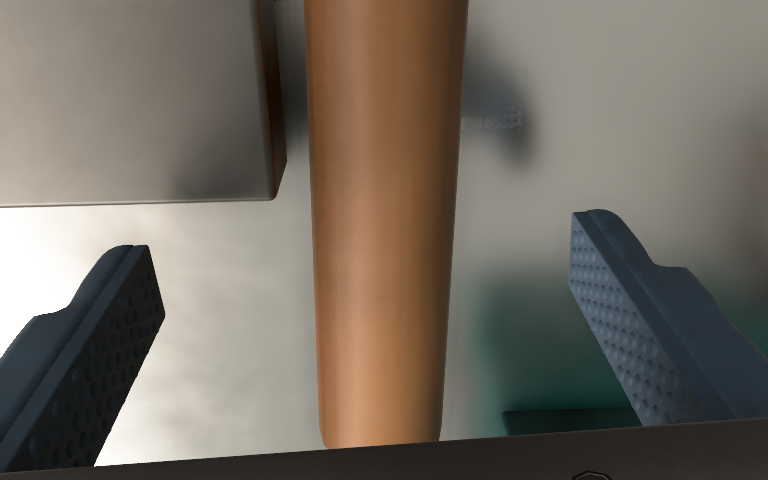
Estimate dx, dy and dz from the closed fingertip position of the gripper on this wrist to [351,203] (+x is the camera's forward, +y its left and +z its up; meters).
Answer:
(-0.001, 0.003, 0.014)

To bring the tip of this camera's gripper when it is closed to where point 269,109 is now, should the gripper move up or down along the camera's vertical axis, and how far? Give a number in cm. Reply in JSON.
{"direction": "up", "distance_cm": 3.7}

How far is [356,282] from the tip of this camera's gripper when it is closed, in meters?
0.009

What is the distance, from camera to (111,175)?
166 mm

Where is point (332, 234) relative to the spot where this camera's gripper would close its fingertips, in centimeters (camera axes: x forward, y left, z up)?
(0.6, 0.8, 0.7)

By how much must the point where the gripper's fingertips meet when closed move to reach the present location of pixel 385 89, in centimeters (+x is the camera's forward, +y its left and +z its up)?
(-1.5, -0.5, 3.8)

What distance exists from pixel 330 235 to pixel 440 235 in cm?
2.7

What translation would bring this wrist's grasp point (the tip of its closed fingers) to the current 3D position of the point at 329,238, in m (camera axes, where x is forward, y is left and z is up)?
(0.007, 0.009, 0.006)

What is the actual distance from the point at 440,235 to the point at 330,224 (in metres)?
0.027

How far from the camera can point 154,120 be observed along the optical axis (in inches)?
6.30

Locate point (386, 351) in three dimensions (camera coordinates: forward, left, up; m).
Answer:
(0.179, -0.001, -0.029)

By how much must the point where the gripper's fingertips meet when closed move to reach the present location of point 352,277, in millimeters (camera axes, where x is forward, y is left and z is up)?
(8, 3, -3)

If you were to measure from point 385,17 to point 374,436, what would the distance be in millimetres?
112

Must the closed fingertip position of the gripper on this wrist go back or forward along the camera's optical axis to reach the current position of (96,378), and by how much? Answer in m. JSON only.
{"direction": "back", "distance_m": 0.037}

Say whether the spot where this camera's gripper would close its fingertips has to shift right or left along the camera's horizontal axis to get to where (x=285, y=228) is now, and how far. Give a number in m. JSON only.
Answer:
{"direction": "left", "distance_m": 0.024}

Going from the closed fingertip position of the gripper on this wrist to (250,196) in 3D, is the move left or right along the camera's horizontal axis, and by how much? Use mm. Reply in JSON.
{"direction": "left", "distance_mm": 28}

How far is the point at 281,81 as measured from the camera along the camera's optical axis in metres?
0.185

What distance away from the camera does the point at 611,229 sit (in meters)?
0.147

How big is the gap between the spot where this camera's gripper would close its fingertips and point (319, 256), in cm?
1.8

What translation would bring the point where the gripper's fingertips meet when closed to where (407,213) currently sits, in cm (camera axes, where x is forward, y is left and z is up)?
(-0.1, -1.0, 1.2)
